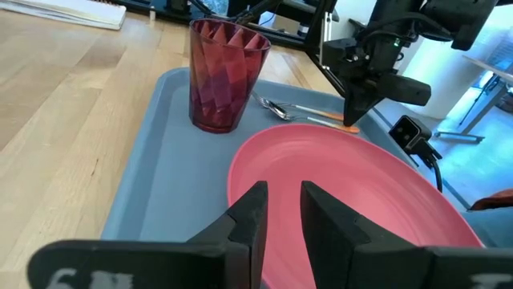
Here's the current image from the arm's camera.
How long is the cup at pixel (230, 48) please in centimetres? 13
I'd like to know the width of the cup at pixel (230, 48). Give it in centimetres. 8
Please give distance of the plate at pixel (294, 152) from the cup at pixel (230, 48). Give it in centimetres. 15
